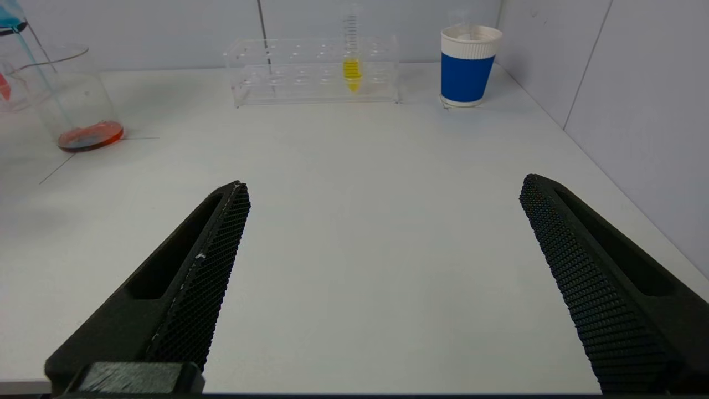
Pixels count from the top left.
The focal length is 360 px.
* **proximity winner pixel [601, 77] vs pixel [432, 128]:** pixel [601, 77]
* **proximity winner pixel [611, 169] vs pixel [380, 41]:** pixel [611, 169]
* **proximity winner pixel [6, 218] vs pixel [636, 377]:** pixel [636, 377]
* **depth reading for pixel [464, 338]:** 9.1 inches
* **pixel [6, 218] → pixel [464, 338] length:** 16.4 inches
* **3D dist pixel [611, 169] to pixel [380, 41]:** 16.6 inches
